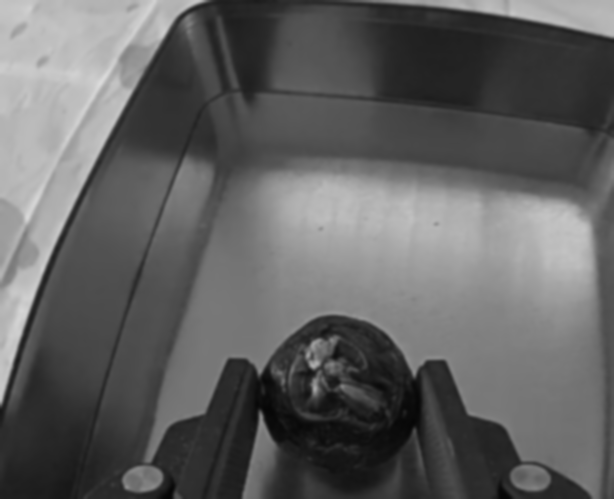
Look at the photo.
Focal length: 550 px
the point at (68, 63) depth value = 24.9 cm
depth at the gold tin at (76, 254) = 14.1 cm
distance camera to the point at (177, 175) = 20.2 cm
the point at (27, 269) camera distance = 19.2 cm
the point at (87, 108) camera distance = 23.0 cm
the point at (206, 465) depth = 8.1 cm
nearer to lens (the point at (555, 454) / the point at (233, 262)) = the point at (555, 454)
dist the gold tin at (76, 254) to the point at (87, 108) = 11.6 cm
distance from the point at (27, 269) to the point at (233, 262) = 8.4 cm
